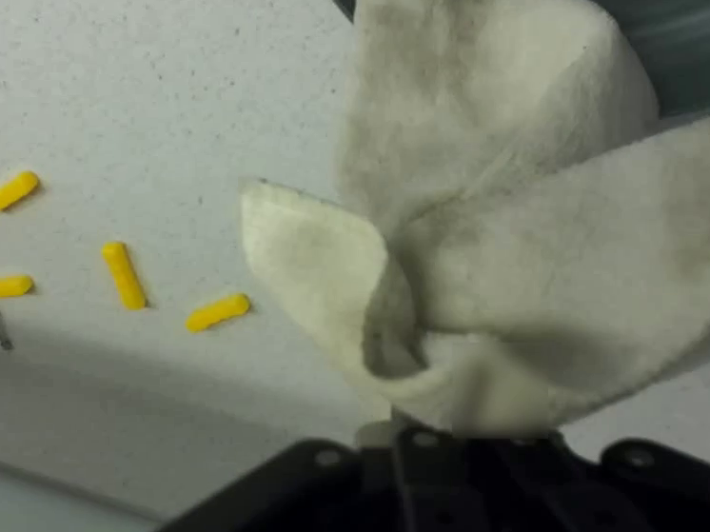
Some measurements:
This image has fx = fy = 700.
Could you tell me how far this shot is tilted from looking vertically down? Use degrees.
38
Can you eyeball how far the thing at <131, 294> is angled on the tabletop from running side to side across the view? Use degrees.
78
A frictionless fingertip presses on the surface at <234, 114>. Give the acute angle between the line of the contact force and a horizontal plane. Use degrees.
90
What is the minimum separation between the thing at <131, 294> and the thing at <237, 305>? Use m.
0.033
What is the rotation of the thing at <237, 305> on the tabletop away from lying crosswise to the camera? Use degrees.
32
